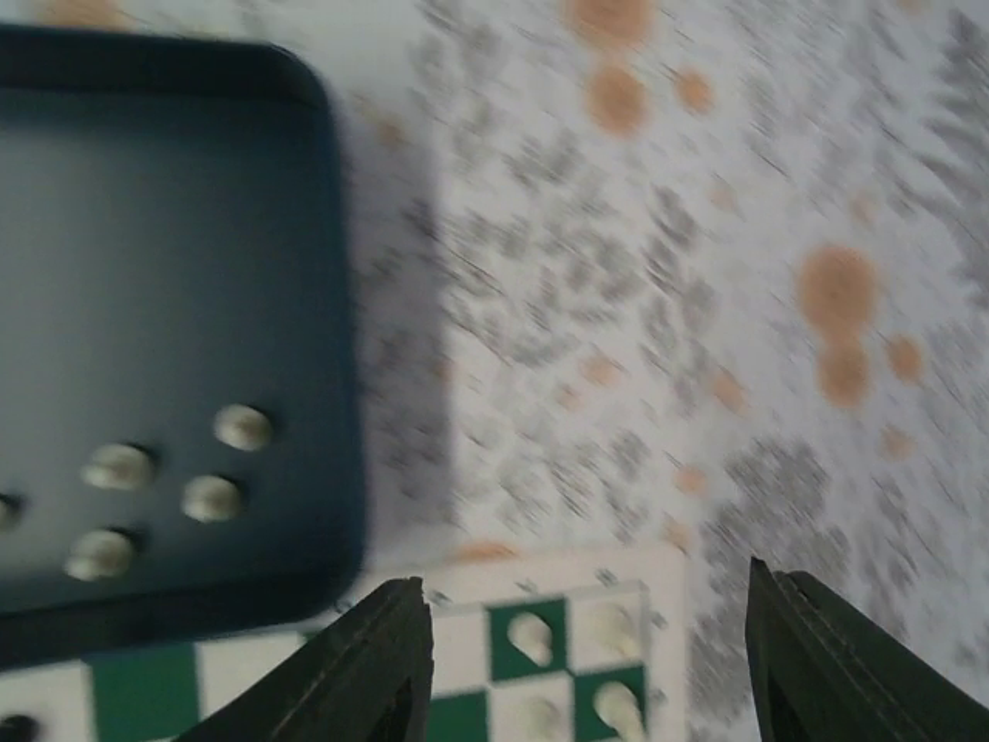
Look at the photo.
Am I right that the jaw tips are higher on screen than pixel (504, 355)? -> No.
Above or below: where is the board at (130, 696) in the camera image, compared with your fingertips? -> Below.
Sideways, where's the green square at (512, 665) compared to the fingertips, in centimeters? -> 4.0 cm to the left.
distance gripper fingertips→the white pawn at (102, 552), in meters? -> 0.227 m.
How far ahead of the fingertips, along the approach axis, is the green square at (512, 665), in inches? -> 5.4 in.
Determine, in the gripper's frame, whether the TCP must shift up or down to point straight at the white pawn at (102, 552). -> Down.
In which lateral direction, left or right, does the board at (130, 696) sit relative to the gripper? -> Left.
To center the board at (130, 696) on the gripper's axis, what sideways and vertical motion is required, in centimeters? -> 17.8 cm to the left; 14.4 cm down.
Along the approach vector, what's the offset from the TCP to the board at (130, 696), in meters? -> 0.096 m.
